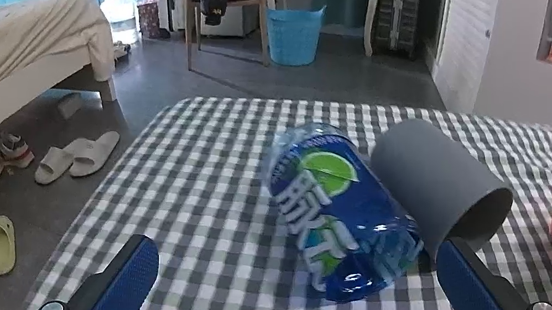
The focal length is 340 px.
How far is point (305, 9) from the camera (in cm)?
253.8
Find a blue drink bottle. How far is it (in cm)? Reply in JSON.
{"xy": [341, 212], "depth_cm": 17.3}
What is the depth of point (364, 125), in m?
0.376
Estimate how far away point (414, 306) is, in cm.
18.7
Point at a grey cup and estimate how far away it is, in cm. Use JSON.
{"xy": [441, 183], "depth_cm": 20.0}
